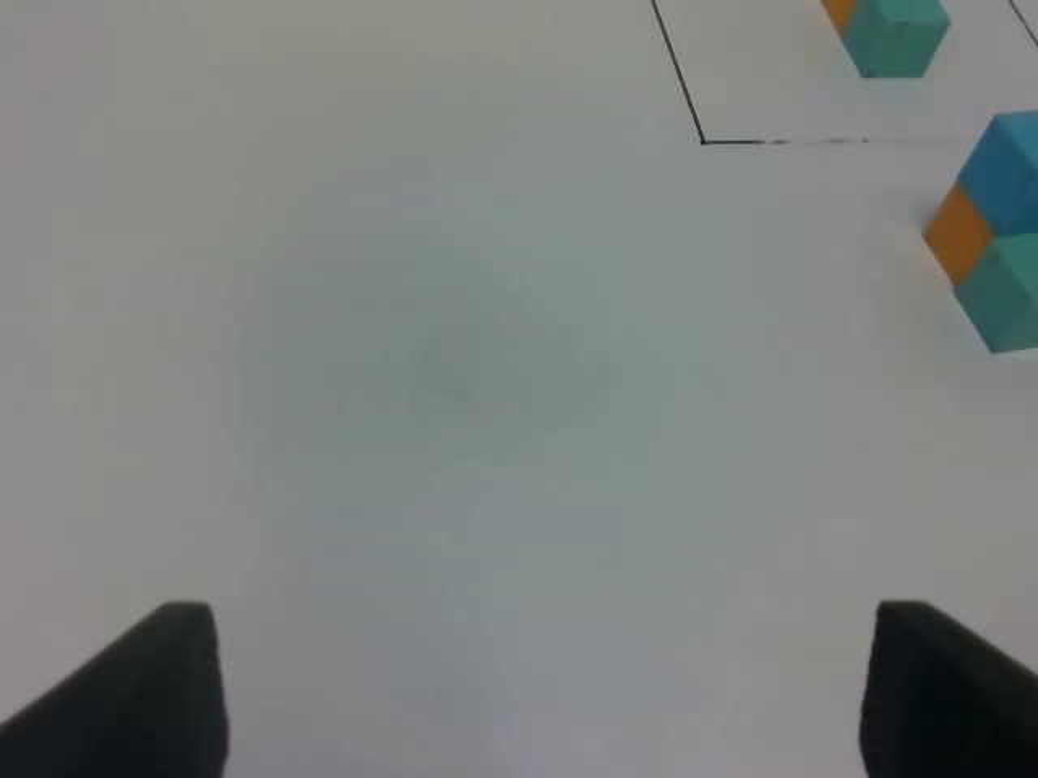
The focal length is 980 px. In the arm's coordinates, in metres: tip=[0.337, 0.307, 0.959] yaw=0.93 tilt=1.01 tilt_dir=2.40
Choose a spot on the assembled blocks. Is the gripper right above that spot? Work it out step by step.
Assembled blocks: at (998, 248)
Spot straight below the gripper: below the picture
Offset right in the picture ≈ 0.245 m
Offset up in the picture ≈ 0.262 m
Picture right, in the arm's axes = (cos(yaw), sin(yaw)) = (cos(0.93), sin(0.93)) = (0.598, 0.802)
Picture up, in the arm's axes = (-sin(yaw), cos(yaw)) = (-0.802, 0.598)
Move = offset right · picture right + offset up · picture up = 0.245 · (0.598, 0.802) + 0.262 · (-0.802, 0.598) = (-0.064, 0.353) m
Target = tip + move = (0.337, 0.307) + (-0.064, 0.353) = (0.273, 0.660) m
Distance to move = √((-0.064)² + 0.353²) = 0.359 m
Lined up (within 0.02 m)? 0.359 ≥ 0.02, so no
